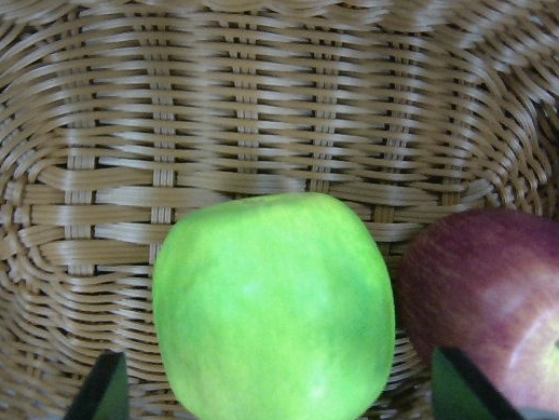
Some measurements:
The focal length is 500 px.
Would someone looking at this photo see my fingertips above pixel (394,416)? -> yes
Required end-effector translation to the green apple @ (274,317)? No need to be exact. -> 0 centimetres left; 2 centimetres up; 1 centimetre back
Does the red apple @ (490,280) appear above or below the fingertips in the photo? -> above
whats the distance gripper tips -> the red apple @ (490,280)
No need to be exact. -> 8 centimetres
